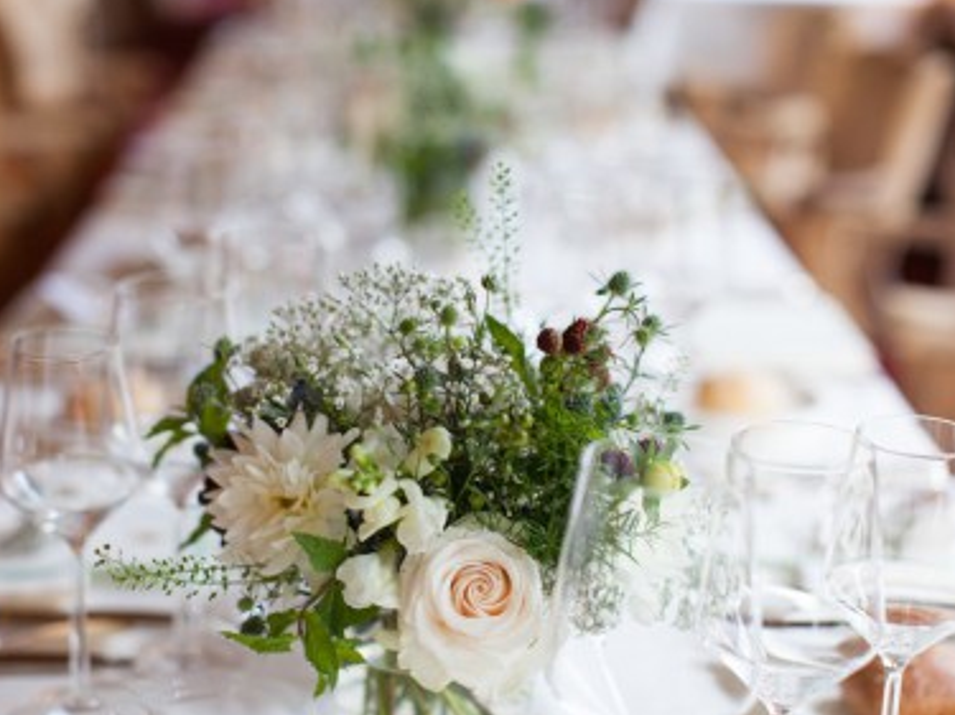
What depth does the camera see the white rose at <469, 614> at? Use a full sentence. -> The distance from the camera to the white rose at <469, 614> is 109.2 centimetres.
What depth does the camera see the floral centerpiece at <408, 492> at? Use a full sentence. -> The distance from the camera to the floral centerpiece at <408, 492> is 110.1 centimetres.
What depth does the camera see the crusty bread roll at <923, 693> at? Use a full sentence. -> The distance from the camera to the crusty bread roll at <923, 693> is 125.2 centimetres.
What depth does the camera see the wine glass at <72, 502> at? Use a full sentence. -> The distance from the camera to the wine glass at <72, 502> is 125.5 centimetres.
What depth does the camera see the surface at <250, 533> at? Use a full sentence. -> The distance from the camera to the surface at <250, 533> is 112.2 centimetres.
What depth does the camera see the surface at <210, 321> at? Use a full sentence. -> The distance from the camera to the surface at <210, 321> is 142.6 centimetres.
